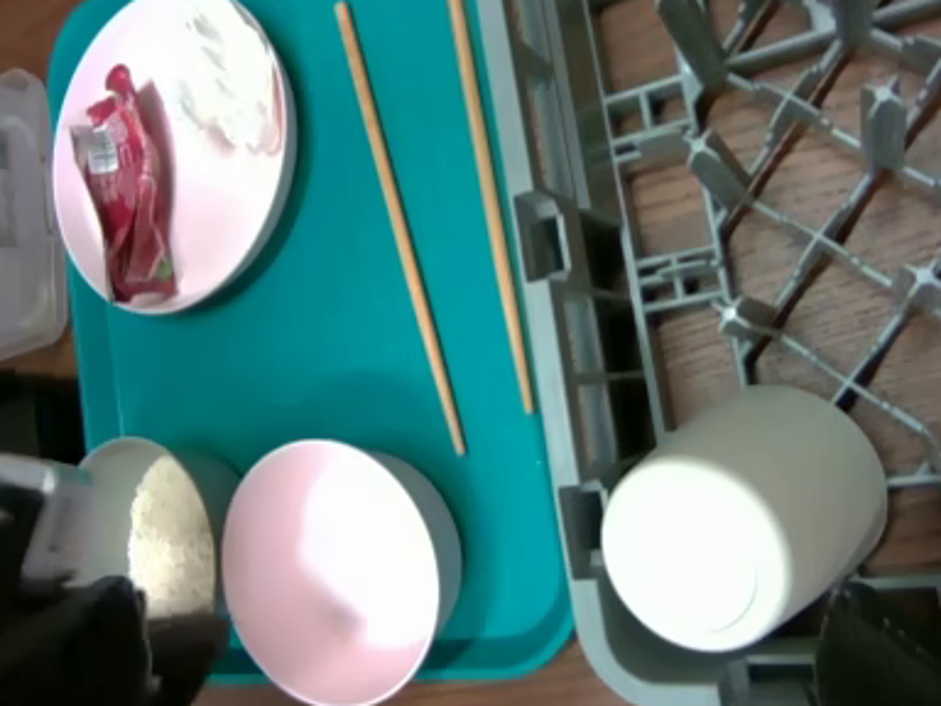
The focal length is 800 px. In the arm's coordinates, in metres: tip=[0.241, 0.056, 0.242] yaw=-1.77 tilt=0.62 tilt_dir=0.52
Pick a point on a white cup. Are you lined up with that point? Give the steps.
White cup: pixel (743, 518)
Where the gripper would land, going straight down: (694, 472)
Gap right in the image ≈ 0.012 m
Gap up in the image ≈ -0.011 m
Image right, in the arm's axes = (cos(yaw), sin(yaw)) = (cos(-1.77), sin(-1.77)) = (-0.198, -0.980)
Image up, in the arm's axes = (-sin(yaw), cos(yaw)) = (0.980, -0.198)
Move = gap right × image right + gap up × image up = 0.012 × (-0.198, -0.980) + (-0.011) × (0.980, -0.198) = (-0.013, -0.010) m
Target = tip + move = (0.241, 0.056) + (-0.013, -0.010) = (0.228, 0.046) m
Distance to move = √((-0.013)² + (-0.010)²) = 0.016 m
Lined up (within 0.02 m)? 0.016 < 0.02, so yes
